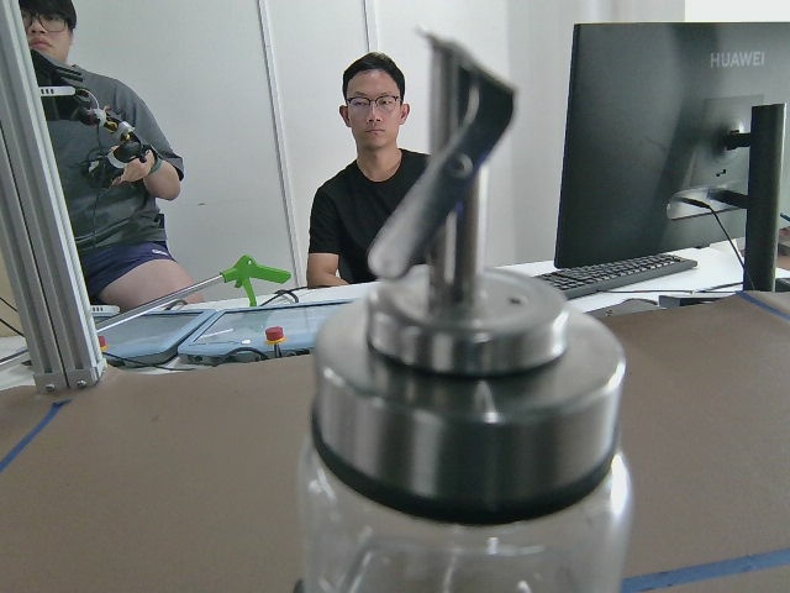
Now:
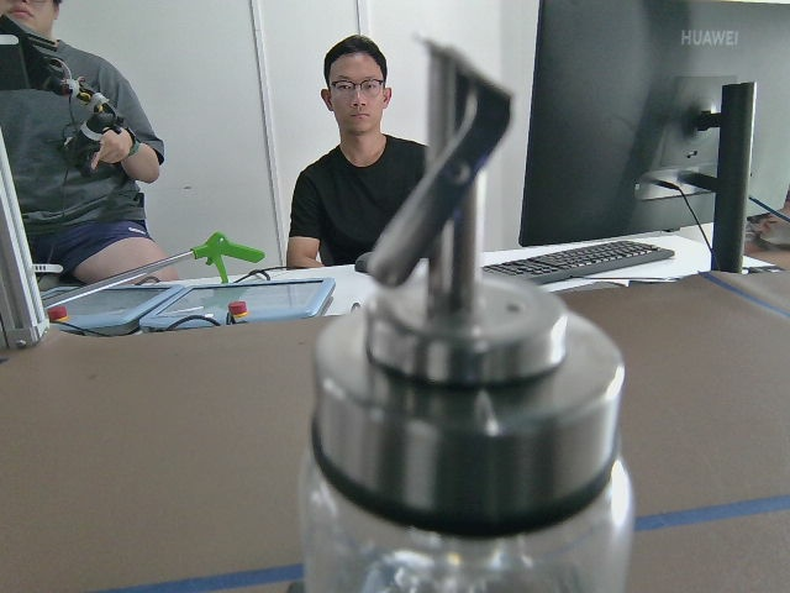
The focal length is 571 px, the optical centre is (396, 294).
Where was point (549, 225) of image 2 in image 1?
[583, 245]
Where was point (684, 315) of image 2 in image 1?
[728, 339]
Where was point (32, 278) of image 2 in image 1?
[90, 319]
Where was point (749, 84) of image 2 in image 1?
[779, 105]
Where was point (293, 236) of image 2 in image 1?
[312, 252]
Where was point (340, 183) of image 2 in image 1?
[357, 198]
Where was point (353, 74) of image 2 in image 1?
[369, 91]
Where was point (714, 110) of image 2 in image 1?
[742, 130]
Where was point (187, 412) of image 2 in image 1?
[260, 454]
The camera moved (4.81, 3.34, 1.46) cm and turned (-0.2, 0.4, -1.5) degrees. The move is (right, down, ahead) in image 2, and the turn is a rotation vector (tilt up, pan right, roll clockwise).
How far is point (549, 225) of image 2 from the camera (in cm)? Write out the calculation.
Same point in image 1: (583, 245)
Lens distortion: small
Without the rotation = (583, 245) rotated by (0.2, -0.4, 1.5) degrees = (580, 248)
Shift in x = 580 - 549 = 31 px
Pixels from centre = 580 - 396 = 184 px
Depth = (focal length × move right - pixels from centre × move ahead) / shift = (571 × 4.81 - 184 × 1.46) / 31 = (2746.51 - 268.64) / 31 = 2477.87 / 31 = 79.9 cm
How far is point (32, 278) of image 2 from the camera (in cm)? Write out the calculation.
Same point in image 1: (90, 319)
Lens distortion: small
Without the rotation = (90, 319) rotated by (0.2, -0.4, 1.5) degrees = (84, 309)
Shift in x = 84 - 32 = 52 px
Pixels from centre = 84 - 396 = -312 px
Depth = (focal length × move right - pixels from centre × move ahead) / shift = (571 × 4.81 - (-312) × 1.46) / 52 = (2746.51 - (-455.52)) / 52 = 3202.03 / 52 = 61.6 cm
